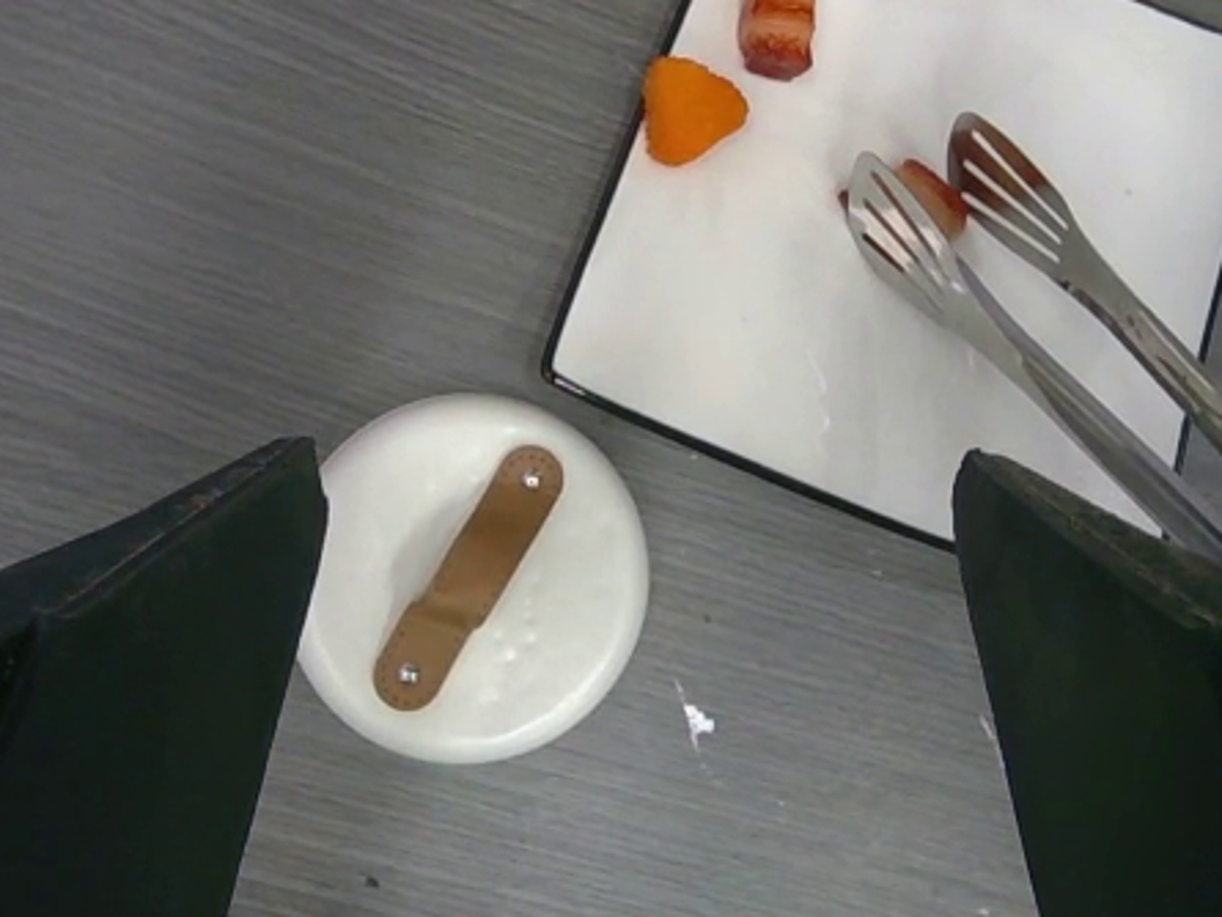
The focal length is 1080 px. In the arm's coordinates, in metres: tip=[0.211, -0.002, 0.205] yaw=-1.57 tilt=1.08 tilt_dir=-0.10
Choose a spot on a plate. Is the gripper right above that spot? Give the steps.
Plate: at (816, 328)
Where the gripper would land: (530, 510)
Gap right in the image ≈ 0.093 m
Gap up in the image ≈ 0.062 m
Image right, in the arm's axes = (cos(yaw), sin(yaw)) = (cos(-1.57), sin(-1.57)) = (0.001, -1.000)
Image up, in the arm's axes = (-sin(yaw), cos(yaw)) = (1.000, 0.001)
Move = gap right · image right + gap up · image up = 0.093 · (0.001, -1.000) + 0.062 · (1.000, 0.001) = (0.062, -0.093) m
New position = tip + move = (0.211, -0.002) + (0.062, -0.093) = (0.273, -0.095) m
Length of the move = √(0.062² + (-0.093)²) = 0.112 m
Lined up (within 0.02 m)? 0.112 ≥ 0.02, so no
